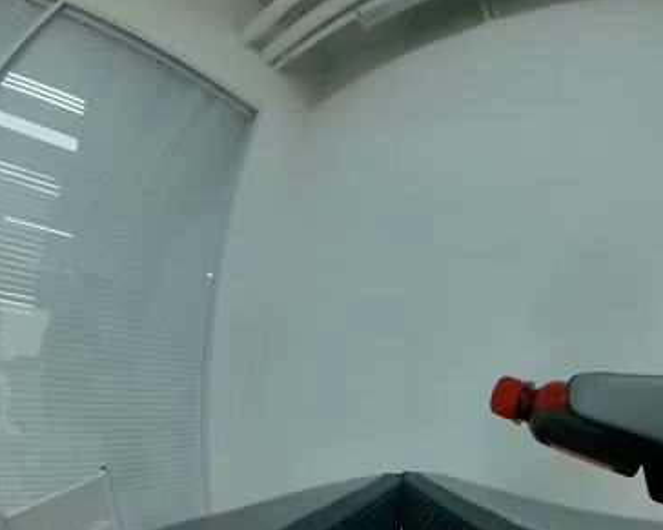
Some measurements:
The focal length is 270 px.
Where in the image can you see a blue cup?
Blue cup not found.
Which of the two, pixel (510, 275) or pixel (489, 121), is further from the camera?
Pixel (489, 121).
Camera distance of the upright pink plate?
No upright pink plate visible.
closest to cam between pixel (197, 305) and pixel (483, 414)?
Pixel (483, 414).
